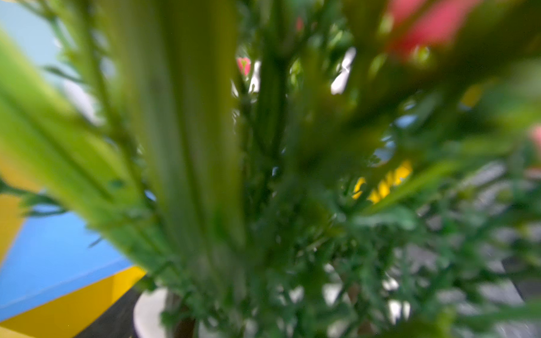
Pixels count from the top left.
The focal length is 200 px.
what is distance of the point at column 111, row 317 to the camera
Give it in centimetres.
6 centimetres
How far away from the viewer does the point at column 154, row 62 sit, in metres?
0.03 metres
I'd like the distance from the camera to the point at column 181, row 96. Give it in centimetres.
4 centimetres
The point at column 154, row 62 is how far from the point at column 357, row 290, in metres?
0.10 metres
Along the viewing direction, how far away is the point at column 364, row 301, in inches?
3 inches
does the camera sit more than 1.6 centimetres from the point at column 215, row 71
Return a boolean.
True
